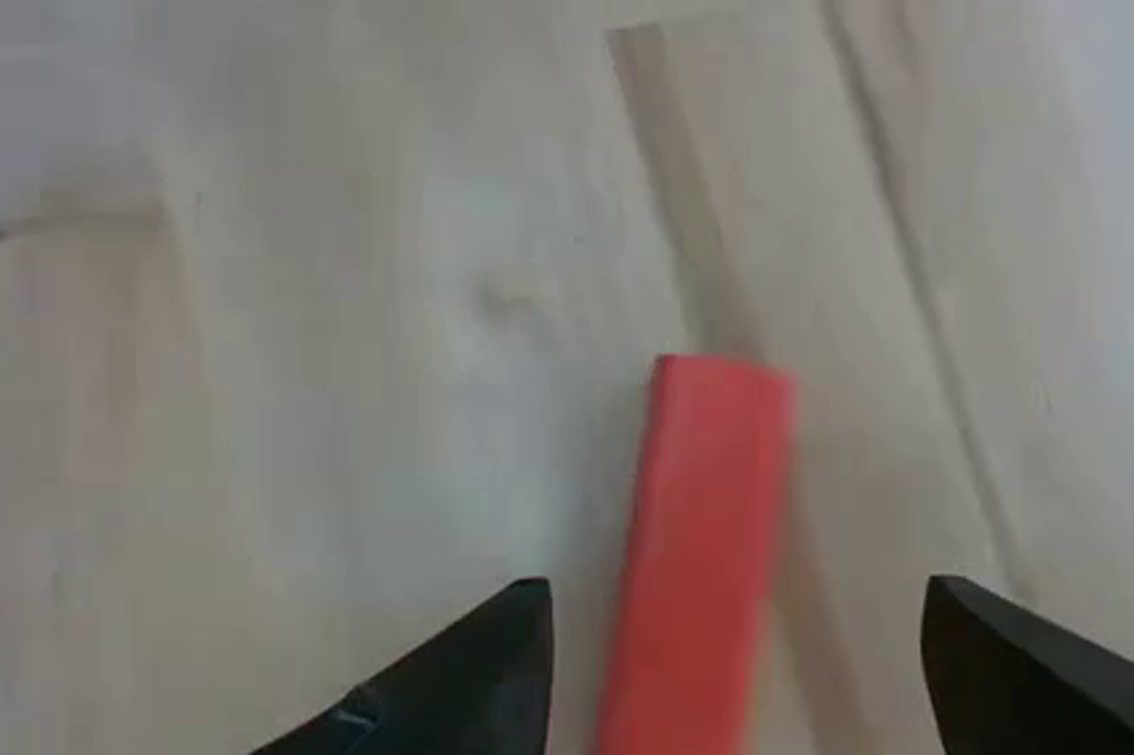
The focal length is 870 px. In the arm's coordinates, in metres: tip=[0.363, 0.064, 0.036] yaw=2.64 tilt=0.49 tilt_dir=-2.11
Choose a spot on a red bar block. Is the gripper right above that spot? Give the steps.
Red bar block: at (695, 588)
Going straight down, the gripper lands at: (735, 614)
Gap right in the image ≈ -0.007 m
Gap up in the image ≈ 0.004 m
Image right, in the arm's axes = (cos(yaw), sin(yaw)) = (cos(2.64), sin(2.64)) = (-0.877, 0.481)
Image up, in the arm's axes = (-sin(yaw), cos(yaw)) = (-0.481, -0.877)
Move = gap right · image right + gap up · image up = -0.007 · (-0.877, 0.481) + 0.004 · (-0.481, -0.877) = (0.004, -0.007) m
Target = tip + move = (0.363, 0.064) + (0.004, -0.007) = (0.367, 0.057) m
Distance to move = √(0.004² + (-0.007)²) = 0.008 m
Lined up (within 0.02 m)? 0.008 < 0.02, so yes
